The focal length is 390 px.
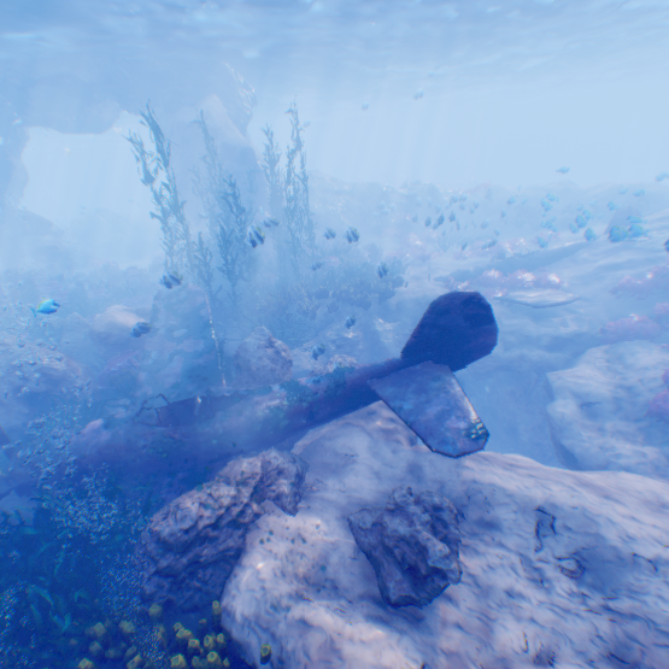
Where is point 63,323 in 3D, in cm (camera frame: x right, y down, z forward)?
(-1223, -48, 1673)

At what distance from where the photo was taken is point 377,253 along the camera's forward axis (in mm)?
25799

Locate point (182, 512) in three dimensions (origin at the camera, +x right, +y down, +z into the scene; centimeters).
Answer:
(-230, 269, 567)

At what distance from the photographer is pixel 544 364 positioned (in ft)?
47.6

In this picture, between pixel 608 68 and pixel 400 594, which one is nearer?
pixel 400 594

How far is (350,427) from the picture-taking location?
837 cm

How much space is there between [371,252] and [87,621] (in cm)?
2234

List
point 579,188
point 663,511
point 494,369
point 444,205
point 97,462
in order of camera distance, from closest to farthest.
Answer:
1. point 663,511
2. point 97,462
3. point 494,369
4. point 444,205
5. point 579,188

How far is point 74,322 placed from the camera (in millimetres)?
15109

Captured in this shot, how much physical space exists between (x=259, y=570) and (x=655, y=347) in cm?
1435

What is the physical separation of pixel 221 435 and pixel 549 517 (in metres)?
6.00

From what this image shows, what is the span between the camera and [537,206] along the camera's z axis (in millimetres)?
29727

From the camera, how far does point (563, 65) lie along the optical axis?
3876cm

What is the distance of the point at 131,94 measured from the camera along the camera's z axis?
2322cm

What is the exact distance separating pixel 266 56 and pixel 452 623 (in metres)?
30.2

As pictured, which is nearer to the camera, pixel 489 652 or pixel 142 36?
pixel 489 652

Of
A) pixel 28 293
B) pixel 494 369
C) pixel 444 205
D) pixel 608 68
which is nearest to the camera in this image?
pixel 494 369

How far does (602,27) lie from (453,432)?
33.8 metres

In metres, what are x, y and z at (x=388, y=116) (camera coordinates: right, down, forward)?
(9.42, -38.55, 69.31)

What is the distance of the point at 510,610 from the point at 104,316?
13617 millimetres

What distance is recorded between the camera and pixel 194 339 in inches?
458

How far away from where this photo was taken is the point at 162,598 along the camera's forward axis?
553 centimetres

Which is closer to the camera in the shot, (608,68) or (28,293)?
(28,293)
